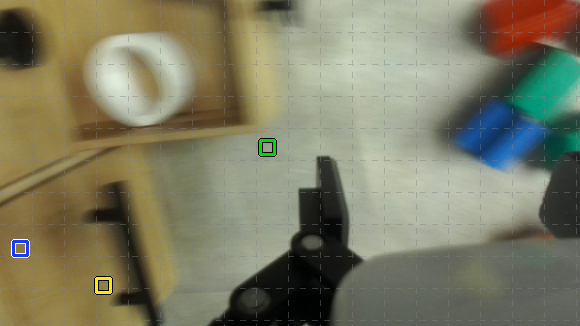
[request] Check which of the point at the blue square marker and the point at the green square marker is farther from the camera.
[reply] point at the green square marker
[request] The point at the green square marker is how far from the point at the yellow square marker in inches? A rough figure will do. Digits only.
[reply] 6
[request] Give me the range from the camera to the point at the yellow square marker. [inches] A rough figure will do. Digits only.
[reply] 11
